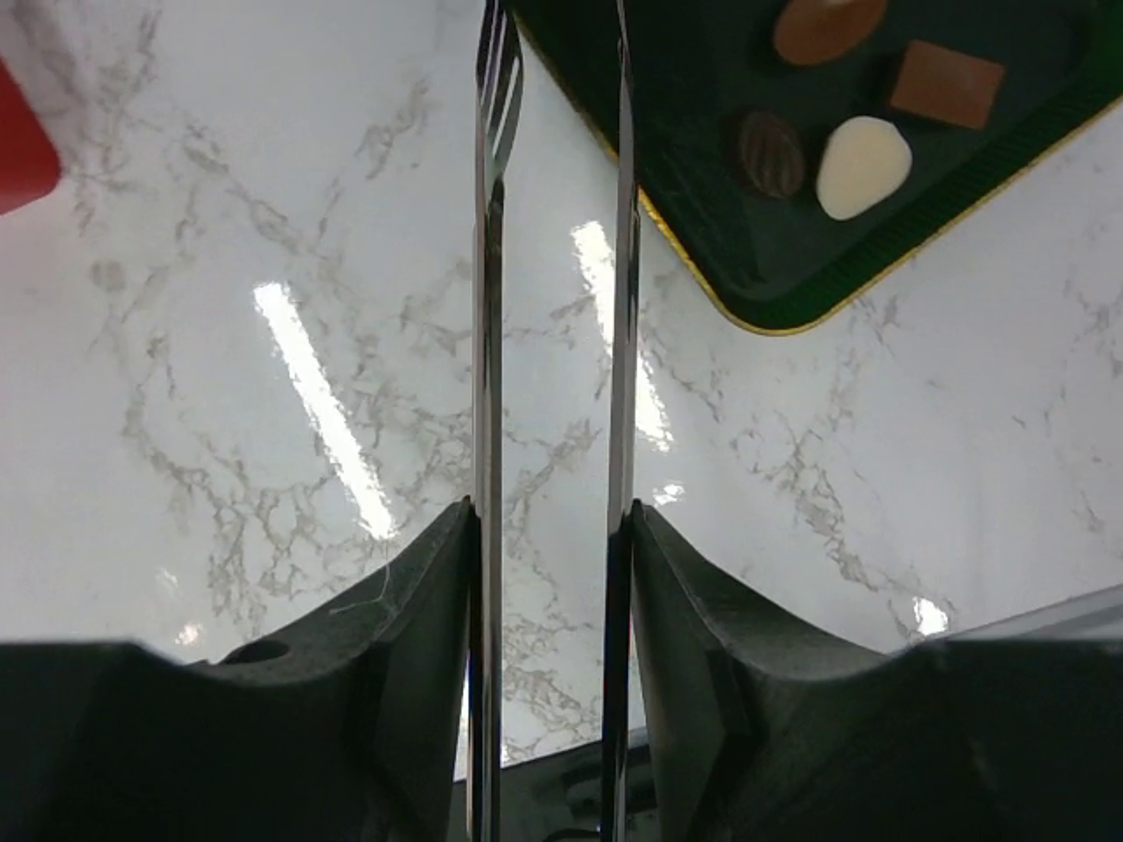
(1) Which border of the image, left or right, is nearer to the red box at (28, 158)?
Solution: left
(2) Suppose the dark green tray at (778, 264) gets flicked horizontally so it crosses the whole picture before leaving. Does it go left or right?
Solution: left
